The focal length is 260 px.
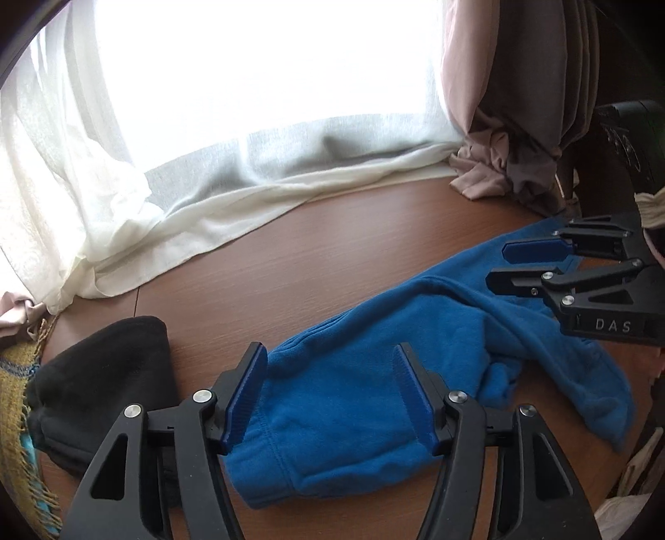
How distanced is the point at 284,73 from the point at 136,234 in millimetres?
358

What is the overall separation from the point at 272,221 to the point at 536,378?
0.43 meters

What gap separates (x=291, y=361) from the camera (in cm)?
20.8

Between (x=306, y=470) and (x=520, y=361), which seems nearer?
(x=306, y=470)

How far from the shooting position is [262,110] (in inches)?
13.49

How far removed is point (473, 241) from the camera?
34.2 cm

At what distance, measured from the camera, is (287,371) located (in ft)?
0.67

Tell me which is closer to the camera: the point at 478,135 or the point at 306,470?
the point at 306,470

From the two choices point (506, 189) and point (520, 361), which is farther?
point (506, 189)

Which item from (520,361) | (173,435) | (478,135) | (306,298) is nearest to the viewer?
(173,435)

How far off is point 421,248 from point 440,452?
12.13 inches

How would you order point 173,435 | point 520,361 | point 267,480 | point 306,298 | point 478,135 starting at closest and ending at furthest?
1. point 173,435
2. point 267,480
3. point 520,361
4. point 306,298
5. point 478,135

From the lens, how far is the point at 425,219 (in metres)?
0.38

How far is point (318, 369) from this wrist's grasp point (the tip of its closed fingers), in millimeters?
94

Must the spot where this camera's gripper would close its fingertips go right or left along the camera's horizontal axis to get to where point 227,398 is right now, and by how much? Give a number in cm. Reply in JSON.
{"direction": "left", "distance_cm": 3.4}

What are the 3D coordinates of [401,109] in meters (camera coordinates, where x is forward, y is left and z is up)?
(0.413, -0.144, 0.345)

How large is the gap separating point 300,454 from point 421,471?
0.362 feet

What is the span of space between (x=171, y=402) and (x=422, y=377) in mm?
226

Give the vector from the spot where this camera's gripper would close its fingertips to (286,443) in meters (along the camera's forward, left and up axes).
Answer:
(0.023, 0.030, -0.080)

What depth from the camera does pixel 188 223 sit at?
379 millimetres

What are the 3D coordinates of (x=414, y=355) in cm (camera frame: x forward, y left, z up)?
(10.1, -3.6, -3.1)

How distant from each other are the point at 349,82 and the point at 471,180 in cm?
29.9

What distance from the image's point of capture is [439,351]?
0.686 ft

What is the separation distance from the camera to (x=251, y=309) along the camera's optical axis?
0.29 meters

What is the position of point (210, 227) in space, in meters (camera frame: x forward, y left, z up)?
(0.375, 0.192, 0.088)

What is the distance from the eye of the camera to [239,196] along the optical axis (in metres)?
0.39

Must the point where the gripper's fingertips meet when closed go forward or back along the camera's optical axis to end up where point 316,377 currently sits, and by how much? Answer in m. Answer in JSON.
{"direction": "forward", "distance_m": 0.079}
